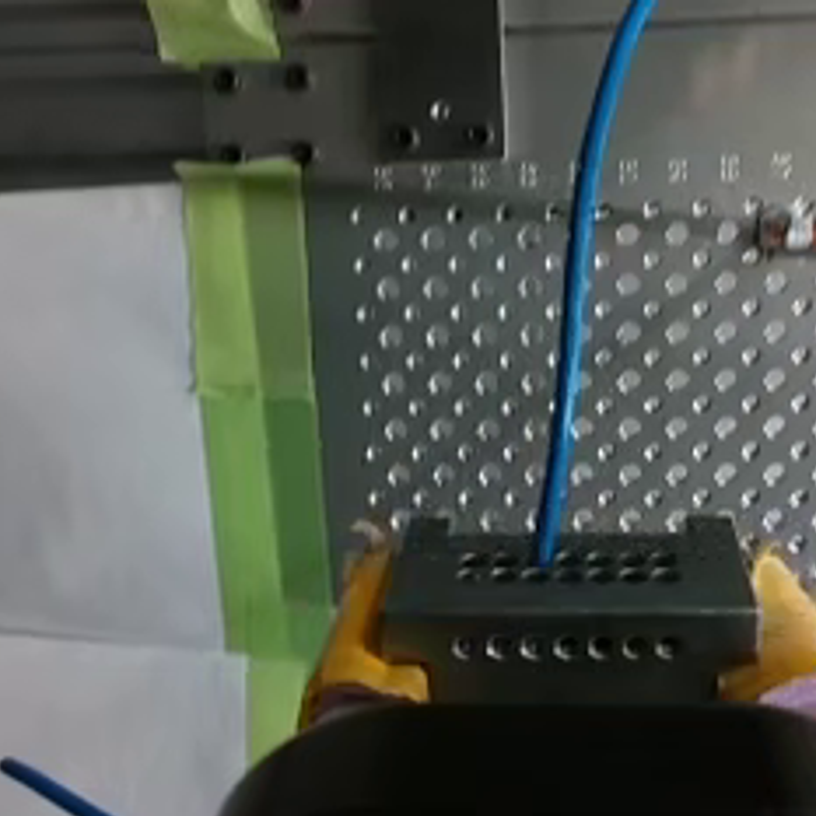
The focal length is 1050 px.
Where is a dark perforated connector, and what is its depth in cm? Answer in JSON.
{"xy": [569, 579], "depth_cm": 12.5}
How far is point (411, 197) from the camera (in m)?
0.431
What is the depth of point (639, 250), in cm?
42.7
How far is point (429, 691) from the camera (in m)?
0.123
